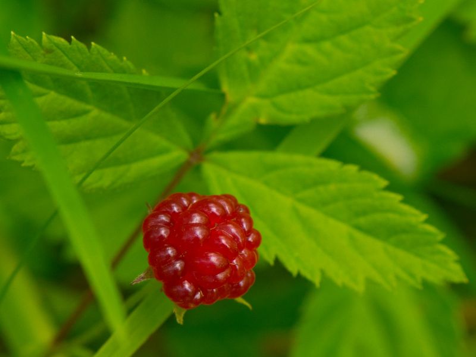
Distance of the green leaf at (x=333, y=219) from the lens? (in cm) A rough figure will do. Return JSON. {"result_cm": 11}
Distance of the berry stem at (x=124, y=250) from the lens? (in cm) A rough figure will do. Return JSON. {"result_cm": 11}
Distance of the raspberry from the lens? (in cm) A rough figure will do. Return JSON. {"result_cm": 9}
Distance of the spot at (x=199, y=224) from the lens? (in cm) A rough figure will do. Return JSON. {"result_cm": 9}
